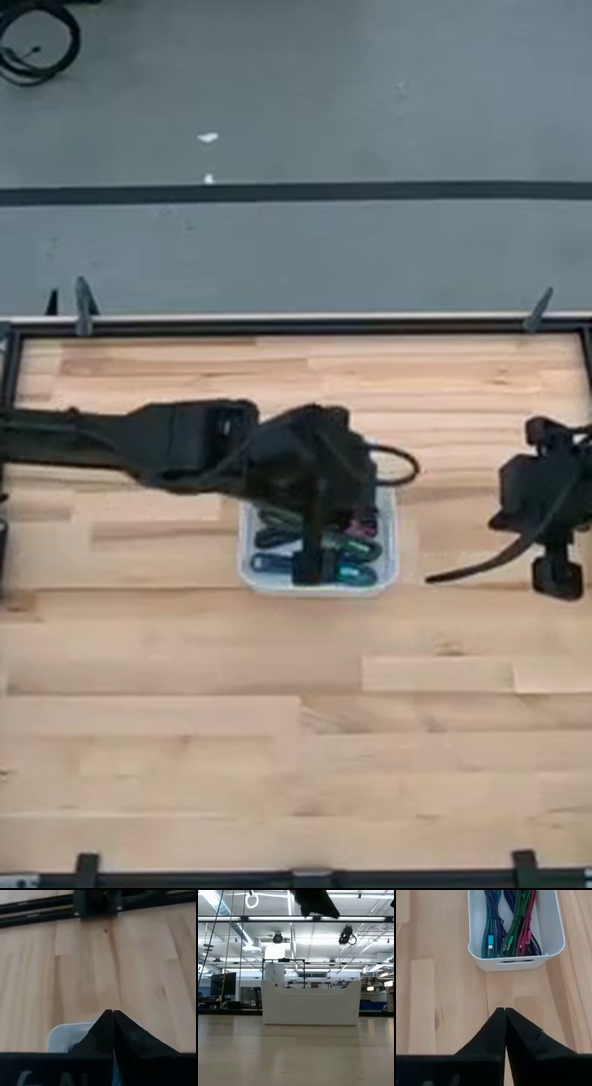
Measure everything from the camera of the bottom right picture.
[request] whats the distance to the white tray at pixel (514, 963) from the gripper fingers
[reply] 20.4cm
